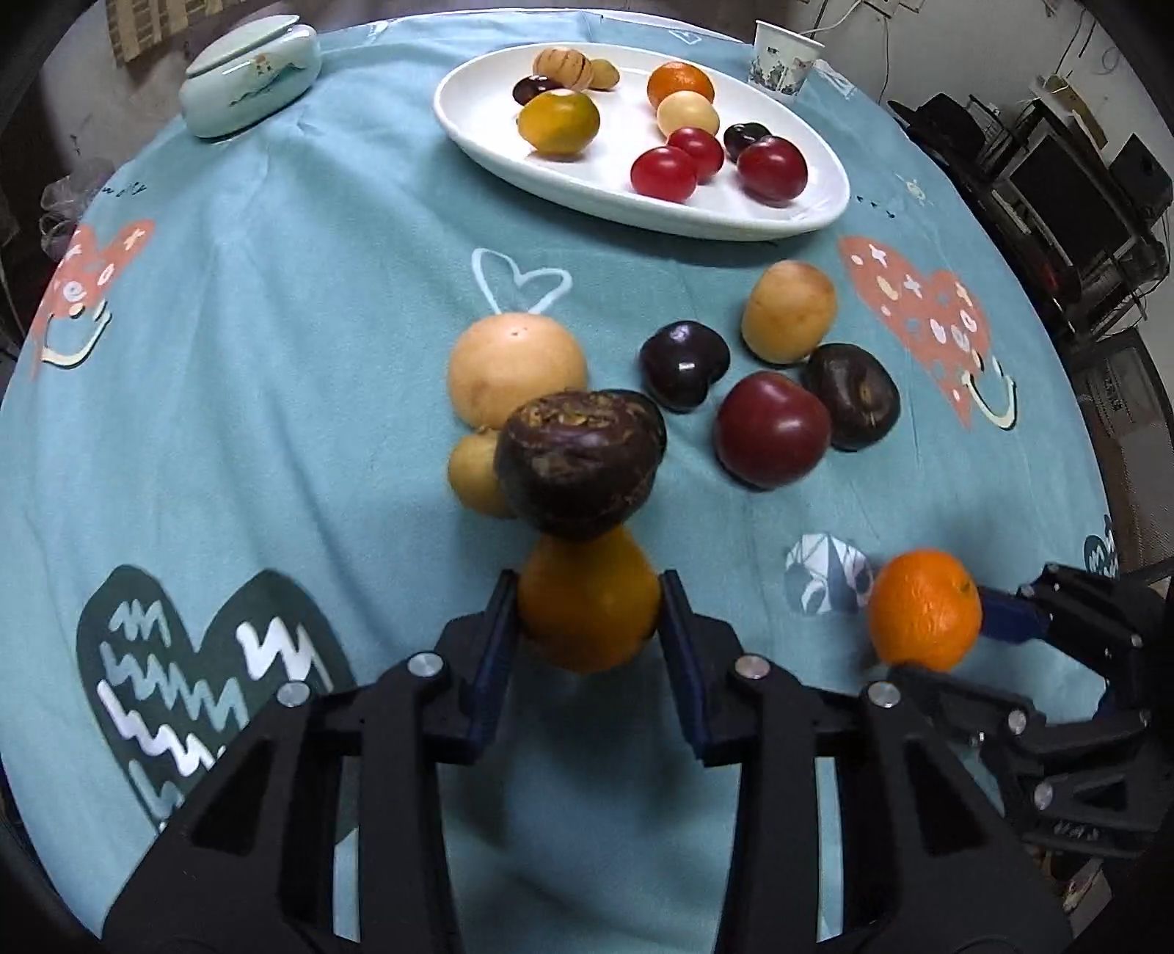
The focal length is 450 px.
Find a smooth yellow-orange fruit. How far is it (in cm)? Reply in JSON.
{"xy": [511, 359], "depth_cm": 12.9}
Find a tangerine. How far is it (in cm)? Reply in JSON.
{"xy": [923, 607], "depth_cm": 10.2}
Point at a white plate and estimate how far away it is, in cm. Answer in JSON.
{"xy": [475, 107], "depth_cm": 20.0}
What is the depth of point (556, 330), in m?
0.137
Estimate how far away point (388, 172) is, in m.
0.186
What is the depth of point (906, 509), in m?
0.165
